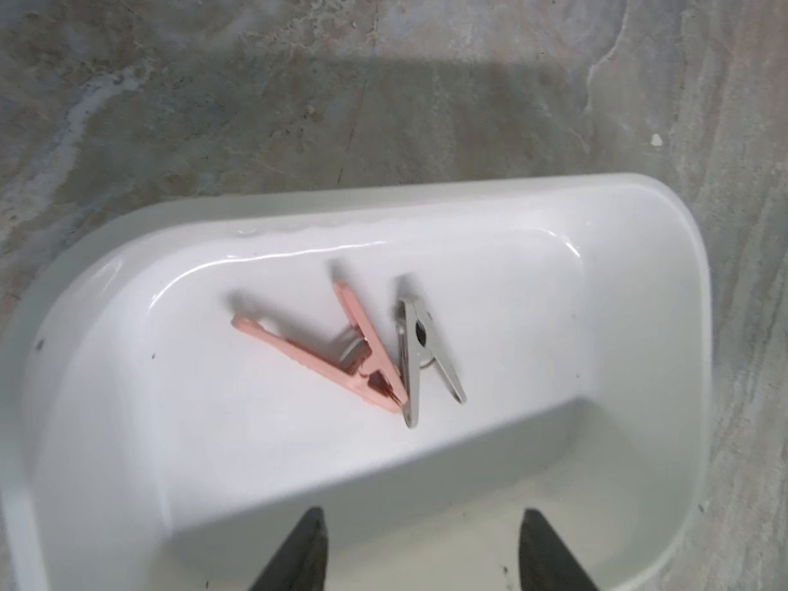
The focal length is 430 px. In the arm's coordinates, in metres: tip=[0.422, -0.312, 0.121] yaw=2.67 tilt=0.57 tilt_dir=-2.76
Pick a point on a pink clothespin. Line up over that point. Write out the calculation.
Pink clothespin: at (351, 382)
Going straight down, the gripper lands at: (332, 388)
Error right in the image ≈ 0.006 m
Error up in the image ≈ 0.005 m
Image right, in the arm's axes = (cos(yaw), sin(yaw)) = (cos(2.67), sin(2.67)) = (-0.891, 0.454)
Image up, in the arm's axes = (-sin(yaw), cos(yaw)) = (-0.454, -0.891)
Move = error right · image right + error up · image up = 0.006 · (-0.891, 0.454) + 0.005 · (-0.454, -0.891) = (-0.008, -0.002) m
New position = tip + move = (0.422, -0.312) + (-0.008, -0.002) = (0.414, -0.314) m
Distance to move = √((-0.008)² + (-0.002)²) = 0.008 m
Lined up before moving (within 0.02 m)? 0.008 < 0.02, so yes
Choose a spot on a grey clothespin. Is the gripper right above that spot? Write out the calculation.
Grey clothespin: at (426, 352)
Going straight down, the gripper lands at: (332, 388)
Error right in the image ≈ 0.043 m
Error up in the image ≈ 0.013 m
Image right, in the arm's axes = (cos(yaw), sin(yaw)) = (cos(2.67), sin(2.67)) = (-0.891, 0.454)
Image up, in the arm's axes = (-sin(yaw), cos(yaw)) = (-0.454, -0.891)
Move = error right · image right + error up · image up = 0.043 · (-0.891, 0.454) + 0.013 · (-0.454, -0.891) = (-0.044, 0.008) m
New position = tip + move = (0.422, -0.312) + (-0.044, 0.008) = (0.378, -0.304) m
Distance to move = √((-0.044)² + 0.008²) = 0.045 m
Lined up (within 0.02 m)? 0.045 ≥ 0.02, so no
